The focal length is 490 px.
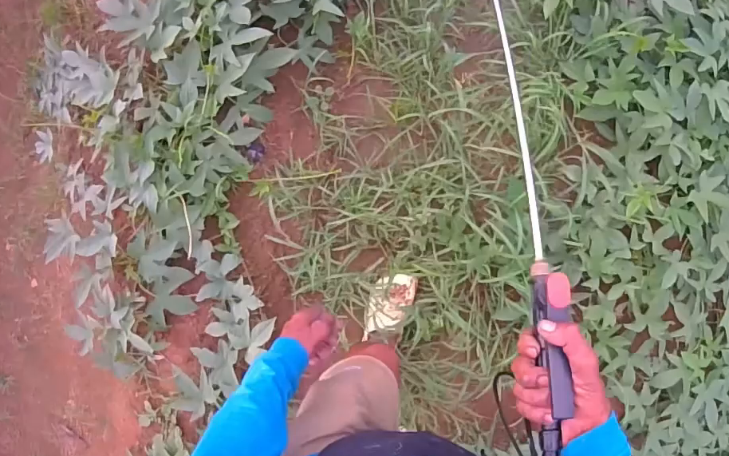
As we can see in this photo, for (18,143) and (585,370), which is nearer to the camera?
(585,370)

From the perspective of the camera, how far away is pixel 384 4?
1.261 m

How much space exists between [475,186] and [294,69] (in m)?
0.531

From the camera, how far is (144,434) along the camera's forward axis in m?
1.220

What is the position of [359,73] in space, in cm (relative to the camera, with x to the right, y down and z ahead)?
(-1.7, -41.9, 128.4)

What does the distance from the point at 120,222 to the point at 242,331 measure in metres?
0.519

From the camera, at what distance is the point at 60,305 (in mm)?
1369

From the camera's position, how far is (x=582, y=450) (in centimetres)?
39.2

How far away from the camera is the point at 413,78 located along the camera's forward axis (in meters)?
1.232

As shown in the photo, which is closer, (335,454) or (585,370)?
(585,370)

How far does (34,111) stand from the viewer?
133.8 cm

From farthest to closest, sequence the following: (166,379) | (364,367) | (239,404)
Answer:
1. (166,379)
2. (364,367)
3. (239,404)

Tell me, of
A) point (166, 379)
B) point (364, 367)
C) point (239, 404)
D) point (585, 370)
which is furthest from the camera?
point (166, 379)

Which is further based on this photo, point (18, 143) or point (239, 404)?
point (18, 143)

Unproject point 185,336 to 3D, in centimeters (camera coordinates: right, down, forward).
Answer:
(-48.2, 27.9, 122.7)

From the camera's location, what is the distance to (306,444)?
58.5cm

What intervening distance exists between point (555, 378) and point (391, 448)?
0.735ft

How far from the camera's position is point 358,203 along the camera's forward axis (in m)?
1.208

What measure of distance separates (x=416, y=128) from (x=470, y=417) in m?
0.738

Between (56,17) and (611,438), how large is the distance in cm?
186.8

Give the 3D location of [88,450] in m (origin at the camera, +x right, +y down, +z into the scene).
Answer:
(-0.981, 0.728, 1.374)

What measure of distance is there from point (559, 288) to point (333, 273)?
0.818 metres

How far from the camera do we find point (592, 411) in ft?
1.272
